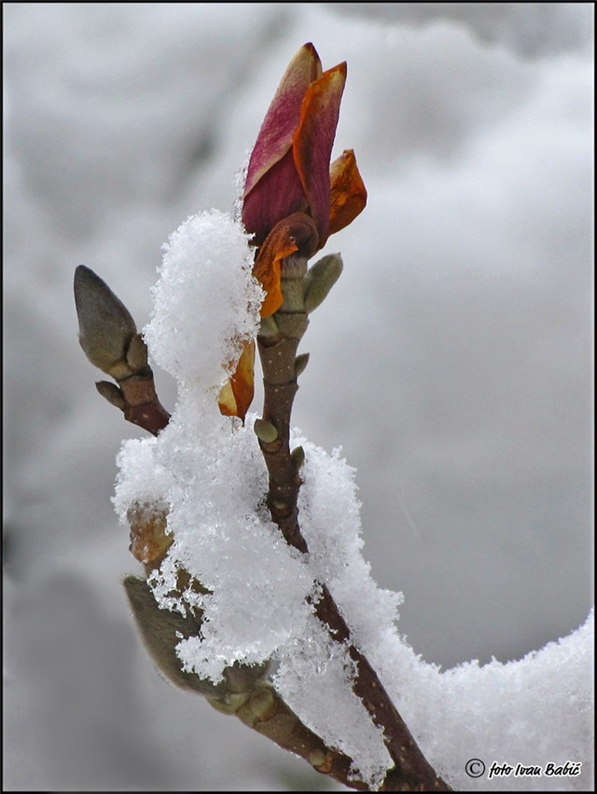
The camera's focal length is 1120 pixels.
Please tell me the depth of the pink petal seen at (282, 115) as seen from the camera.
7.3in
how far is the orange petal seen at (318, 142) from the small side bud seen at (166, 636) in real life
4.0in
Distance of the orange petal seen at (318, 142) from camera < 9.3in? Write 1 for yes and 0 for no.
1
What's the range from the camera to the unopened bud seen at (103, 323)?
7.3in
What distance separates the pink petal seen at (282, 115) from the unopened bud seen at (103, 323)?
1.8in
How far off is the brown twig seen at (291, 528) from whoever took this picture?
8.1in
